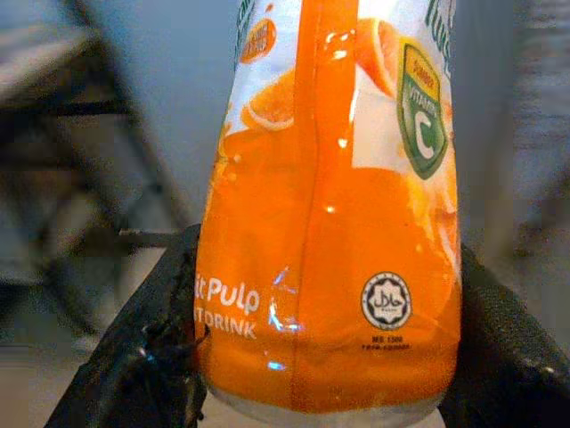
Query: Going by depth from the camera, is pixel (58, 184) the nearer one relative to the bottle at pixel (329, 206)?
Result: no
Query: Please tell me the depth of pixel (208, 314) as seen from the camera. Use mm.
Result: 63 millimetres
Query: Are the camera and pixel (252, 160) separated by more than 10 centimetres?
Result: no
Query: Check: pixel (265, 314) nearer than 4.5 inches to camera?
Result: yes
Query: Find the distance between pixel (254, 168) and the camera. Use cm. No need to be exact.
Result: 6 centimetres
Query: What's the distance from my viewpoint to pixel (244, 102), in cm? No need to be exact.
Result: 7 centimetres
